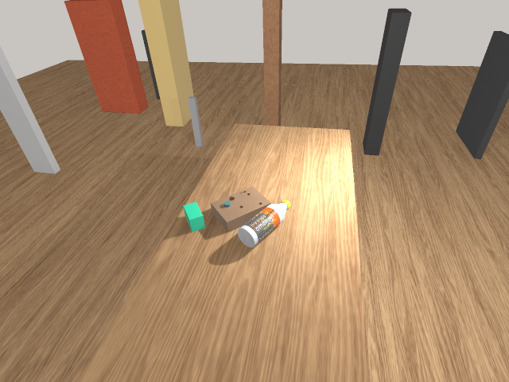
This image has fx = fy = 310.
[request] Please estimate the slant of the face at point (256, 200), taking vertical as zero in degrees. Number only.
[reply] 89
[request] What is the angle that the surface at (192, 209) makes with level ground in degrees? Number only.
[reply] 0
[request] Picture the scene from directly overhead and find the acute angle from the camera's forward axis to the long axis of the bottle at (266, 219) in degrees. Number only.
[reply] 43
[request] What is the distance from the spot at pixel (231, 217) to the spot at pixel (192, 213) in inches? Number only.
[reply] 4.7
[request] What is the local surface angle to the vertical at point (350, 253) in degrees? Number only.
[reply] 90
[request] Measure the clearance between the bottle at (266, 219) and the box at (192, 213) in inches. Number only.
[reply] 4.7
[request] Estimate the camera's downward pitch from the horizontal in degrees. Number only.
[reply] 36
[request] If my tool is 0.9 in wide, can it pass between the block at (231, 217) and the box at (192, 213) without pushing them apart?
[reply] yes
